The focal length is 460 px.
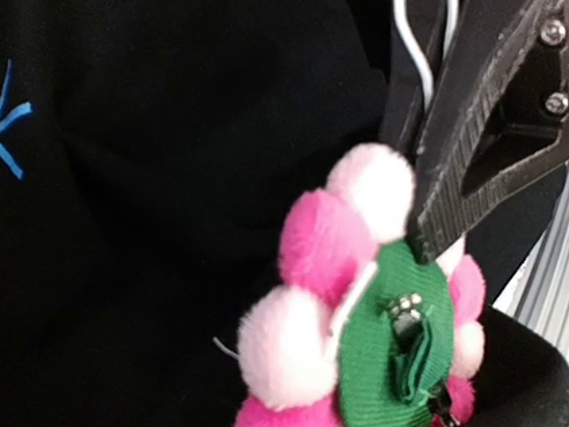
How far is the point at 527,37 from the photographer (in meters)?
0.082

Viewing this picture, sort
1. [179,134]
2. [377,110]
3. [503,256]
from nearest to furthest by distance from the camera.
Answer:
[179,134]
[377,110]
[503,256]

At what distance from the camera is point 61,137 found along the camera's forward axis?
131mm

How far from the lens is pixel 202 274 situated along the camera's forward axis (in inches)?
6.07

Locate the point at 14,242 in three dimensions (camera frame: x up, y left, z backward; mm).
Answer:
(-9, 83, -124)

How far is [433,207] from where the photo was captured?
7.8cm

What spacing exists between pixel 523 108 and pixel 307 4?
150mm

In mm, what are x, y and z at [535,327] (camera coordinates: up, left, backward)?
(-89, -194, -313)

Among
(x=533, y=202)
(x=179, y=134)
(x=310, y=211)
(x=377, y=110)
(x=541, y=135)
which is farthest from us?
(x=533, y=202)

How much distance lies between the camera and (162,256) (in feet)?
0.485

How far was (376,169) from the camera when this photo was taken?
72 mm

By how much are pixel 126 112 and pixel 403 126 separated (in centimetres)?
10.8

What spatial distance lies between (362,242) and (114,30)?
139mm

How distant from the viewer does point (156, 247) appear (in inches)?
5.79

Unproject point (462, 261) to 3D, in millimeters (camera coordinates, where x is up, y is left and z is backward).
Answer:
(-11, -41, -100)

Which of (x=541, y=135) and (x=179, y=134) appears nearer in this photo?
(x=541, y=135)

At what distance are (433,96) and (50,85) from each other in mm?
118

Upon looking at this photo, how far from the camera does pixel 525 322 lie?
302 millimetres

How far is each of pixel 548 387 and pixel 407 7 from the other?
91 mm

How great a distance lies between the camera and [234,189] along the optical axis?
0.178 m

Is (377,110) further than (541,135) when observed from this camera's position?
Yes

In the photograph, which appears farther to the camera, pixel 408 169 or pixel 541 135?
pixel 541 135
